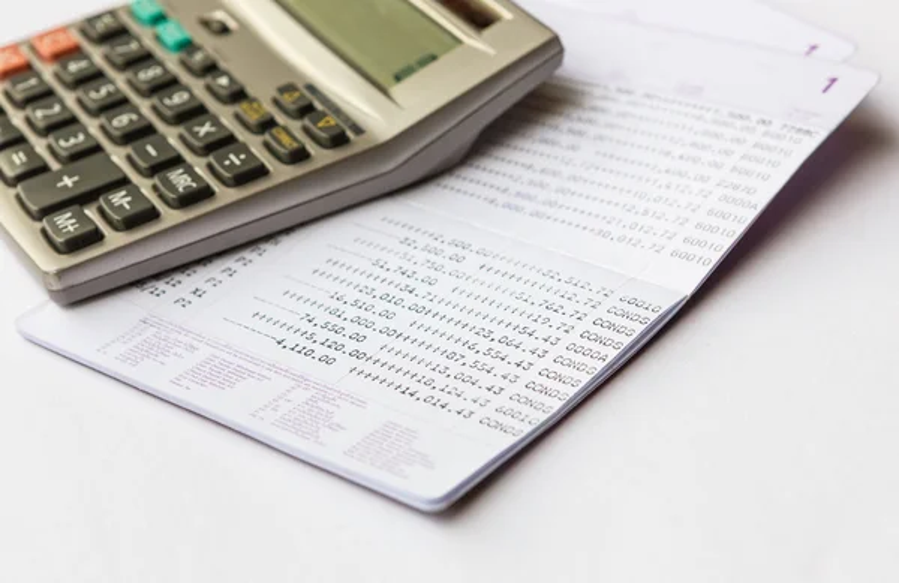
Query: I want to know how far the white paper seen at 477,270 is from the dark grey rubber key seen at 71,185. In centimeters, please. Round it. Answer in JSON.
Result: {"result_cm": 9}
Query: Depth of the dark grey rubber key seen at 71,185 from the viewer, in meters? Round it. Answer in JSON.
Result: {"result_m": 0.40}
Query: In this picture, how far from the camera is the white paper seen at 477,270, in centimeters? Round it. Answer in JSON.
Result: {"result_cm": 40}
